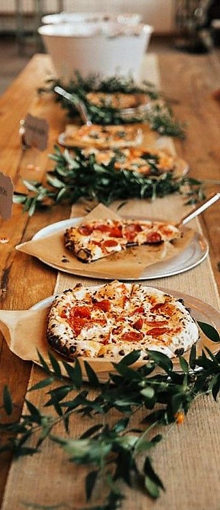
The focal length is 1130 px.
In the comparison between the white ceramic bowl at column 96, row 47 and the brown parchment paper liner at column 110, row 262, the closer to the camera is the brown parchment paper liner.
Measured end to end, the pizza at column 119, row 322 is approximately 0.25 metres.
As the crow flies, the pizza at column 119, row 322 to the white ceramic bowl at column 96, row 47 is 1.93 metres.
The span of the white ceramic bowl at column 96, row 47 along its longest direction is 0.33 metres.
